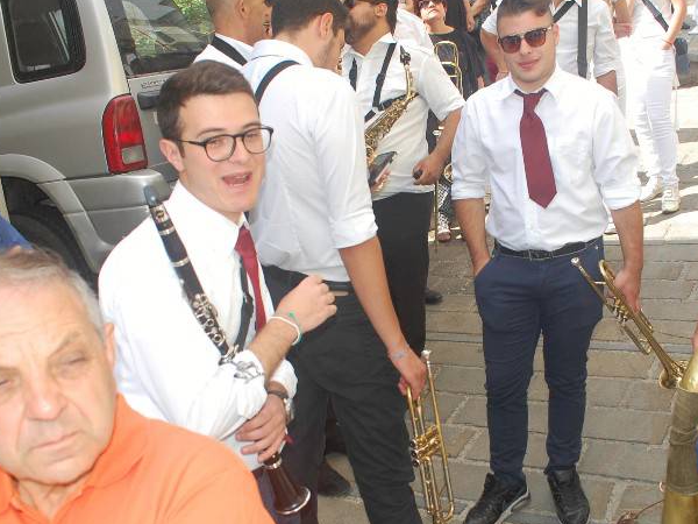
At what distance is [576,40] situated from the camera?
19.8 feet

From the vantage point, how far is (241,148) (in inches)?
94.7

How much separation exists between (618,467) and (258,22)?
2.76m

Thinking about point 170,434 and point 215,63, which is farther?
point 215,63

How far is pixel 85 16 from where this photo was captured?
597cm

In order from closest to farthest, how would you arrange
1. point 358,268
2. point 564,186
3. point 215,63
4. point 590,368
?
point 215,63 → point 358,268 → point 564,186 → point 590,368

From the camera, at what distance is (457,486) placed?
4.24 meters

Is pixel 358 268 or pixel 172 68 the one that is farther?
pixel 172 68

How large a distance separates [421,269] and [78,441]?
3.11m

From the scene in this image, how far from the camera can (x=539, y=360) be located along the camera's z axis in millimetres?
5328

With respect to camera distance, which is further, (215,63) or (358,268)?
(358,268)

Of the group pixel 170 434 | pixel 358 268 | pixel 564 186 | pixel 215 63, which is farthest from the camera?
pixel 564 186

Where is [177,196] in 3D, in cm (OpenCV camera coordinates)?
(-45, -17, 242)

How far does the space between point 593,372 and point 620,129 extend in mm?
1865

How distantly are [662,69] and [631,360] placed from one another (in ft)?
9.56

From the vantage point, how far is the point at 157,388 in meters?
2.16

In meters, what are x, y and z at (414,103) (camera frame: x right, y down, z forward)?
(0.36, -0.85, 4.87)

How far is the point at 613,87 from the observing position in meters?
6.22

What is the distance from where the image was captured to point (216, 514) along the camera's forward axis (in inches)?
63.1

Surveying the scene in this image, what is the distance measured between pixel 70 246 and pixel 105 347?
4721 mm

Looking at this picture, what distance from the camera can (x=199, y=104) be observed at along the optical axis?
2.41 metres

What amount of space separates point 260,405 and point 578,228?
6.18 feet

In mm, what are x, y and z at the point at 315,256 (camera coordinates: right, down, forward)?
(-112, -17, 3112)
